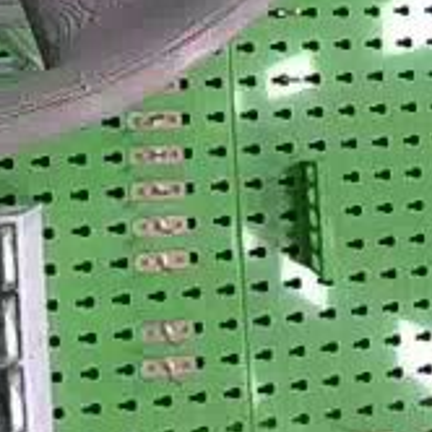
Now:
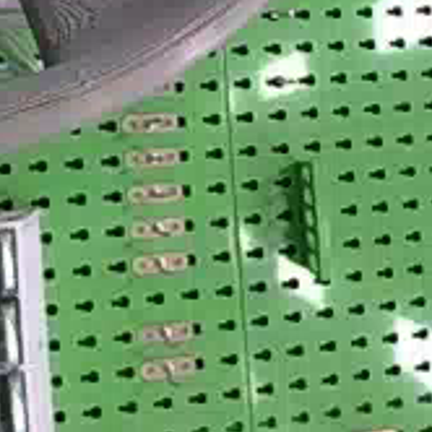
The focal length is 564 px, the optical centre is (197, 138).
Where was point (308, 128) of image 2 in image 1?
[313, 127]
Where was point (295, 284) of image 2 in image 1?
[297, 284]
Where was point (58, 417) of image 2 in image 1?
[57, 413]
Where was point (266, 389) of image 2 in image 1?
[267, 389]
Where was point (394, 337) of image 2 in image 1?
[396, 339]
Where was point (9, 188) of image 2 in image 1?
[11, 183]
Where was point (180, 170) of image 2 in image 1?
[183, 168]
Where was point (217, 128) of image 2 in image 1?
[221, 126]
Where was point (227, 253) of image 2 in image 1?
[230, 252]
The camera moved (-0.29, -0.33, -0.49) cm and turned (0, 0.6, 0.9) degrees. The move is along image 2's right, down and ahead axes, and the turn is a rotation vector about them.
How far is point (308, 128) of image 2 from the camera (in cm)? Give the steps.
In image 1: (313, 127)
Lens distortion: small
Without the rotation = (313, 127) rotated by (0, -0.6, -0.9) degrees = (307, 125)
Parallax in y = 125 - 128 = -3 px, too small to triangulate
Depth by eye ≈ 84.0 cm
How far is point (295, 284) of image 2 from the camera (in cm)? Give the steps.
In image 1: (297, 284)
Lens distortion: small
Without the rotation = (297, 284) rotated by (0, -0.6, -0.9) degrees = (293, 282)
Parallax in x = 293 - 295 = -2 px, too small to triangulate
Depth by eye ≈ 83.9 cm
